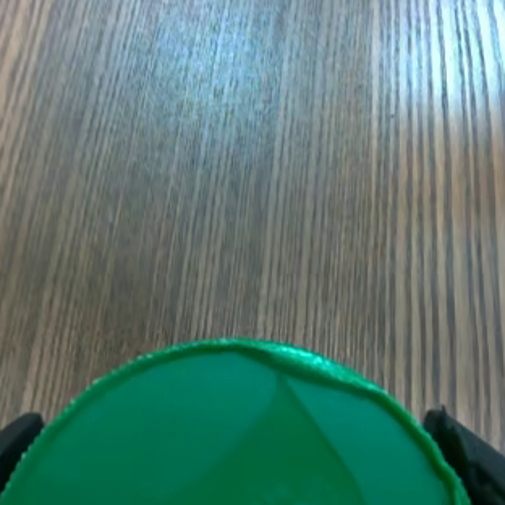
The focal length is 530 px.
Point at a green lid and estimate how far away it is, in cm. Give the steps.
Pixel: (232, 442)
Edges: (34, 442), (432, 442)
Apparent size = 432 - 34 = 398 px
Physical size ~ 5.3 cm
Distance from the camera = focal length * physical size / apparent size = 530 * 5.3 / 398 = 7.1 cm
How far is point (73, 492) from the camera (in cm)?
6.7
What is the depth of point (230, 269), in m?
0.17
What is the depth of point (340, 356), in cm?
16.8
